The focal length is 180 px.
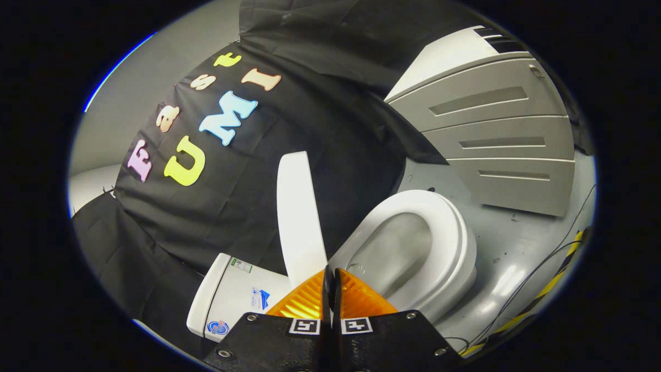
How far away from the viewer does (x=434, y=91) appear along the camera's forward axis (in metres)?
0.26

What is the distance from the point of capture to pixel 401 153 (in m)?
1.33

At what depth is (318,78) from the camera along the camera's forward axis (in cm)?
102.7

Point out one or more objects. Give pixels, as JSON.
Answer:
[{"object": "white plastic toilet lid", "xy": [299, 221]}]

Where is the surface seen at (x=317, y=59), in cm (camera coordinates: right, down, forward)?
(-8.8, -92.9, 84.3)

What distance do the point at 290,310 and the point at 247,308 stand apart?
1.306 ft

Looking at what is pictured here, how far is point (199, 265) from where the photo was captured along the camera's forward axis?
34.17 inches

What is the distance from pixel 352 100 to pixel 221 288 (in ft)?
4.41

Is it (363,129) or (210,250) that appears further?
(363,129)

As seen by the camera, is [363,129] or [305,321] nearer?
[305,321]

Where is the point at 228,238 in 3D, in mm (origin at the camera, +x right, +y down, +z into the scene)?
(-684, 392, 994)

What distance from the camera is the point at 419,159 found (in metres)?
1.24

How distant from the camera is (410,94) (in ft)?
1.02

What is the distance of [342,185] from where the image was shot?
4.028 ft

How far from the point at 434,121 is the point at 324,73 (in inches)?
35.89

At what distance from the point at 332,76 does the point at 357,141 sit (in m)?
0.57

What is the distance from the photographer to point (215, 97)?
95.2 cm

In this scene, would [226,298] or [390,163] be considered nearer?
[226,298]
